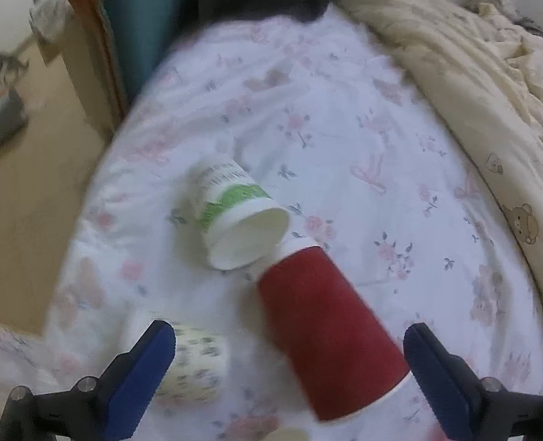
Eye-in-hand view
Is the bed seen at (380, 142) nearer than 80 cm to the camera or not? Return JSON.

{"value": true}

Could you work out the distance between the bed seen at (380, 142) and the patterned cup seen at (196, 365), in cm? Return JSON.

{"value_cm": 31.7}

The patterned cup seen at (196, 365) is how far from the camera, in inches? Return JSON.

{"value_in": 6.2}

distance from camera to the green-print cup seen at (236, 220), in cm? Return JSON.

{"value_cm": 19.5}

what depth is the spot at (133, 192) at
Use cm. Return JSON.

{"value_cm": 24.3}

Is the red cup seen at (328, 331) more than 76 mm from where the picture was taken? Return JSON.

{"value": true}

